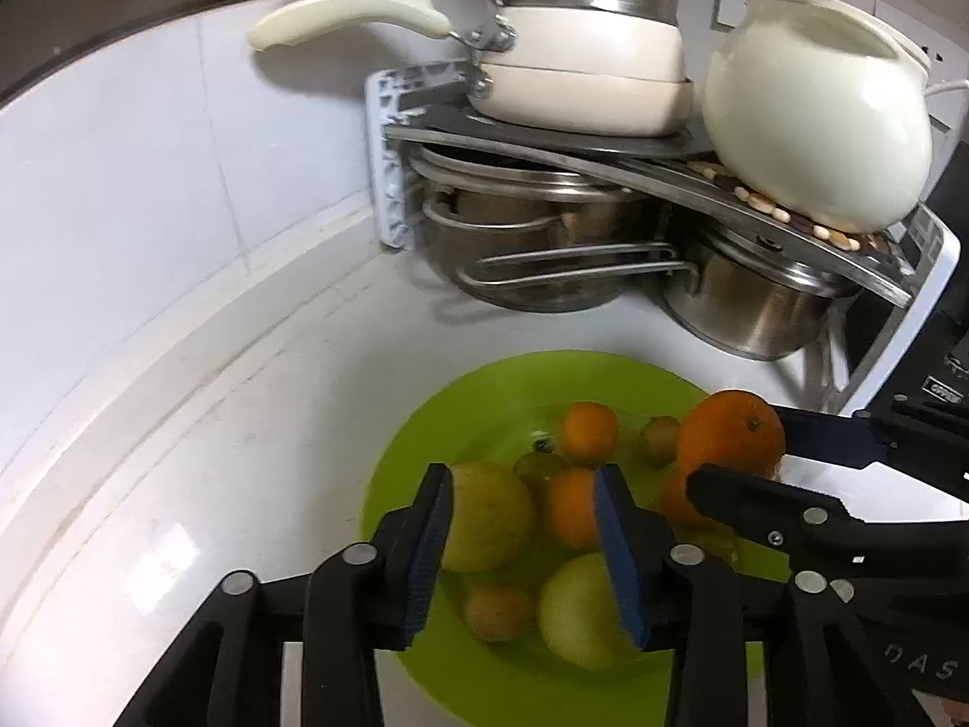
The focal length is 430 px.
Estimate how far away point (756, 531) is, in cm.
10.2
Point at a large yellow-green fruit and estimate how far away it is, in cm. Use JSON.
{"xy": [495, 513], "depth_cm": 15.9}
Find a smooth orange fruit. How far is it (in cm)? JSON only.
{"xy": [591, 429], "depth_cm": 21.0}
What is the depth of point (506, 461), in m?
0.225
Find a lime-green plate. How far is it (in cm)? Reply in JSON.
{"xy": [511, 691], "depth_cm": 13.4}
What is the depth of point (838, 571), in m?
0.072
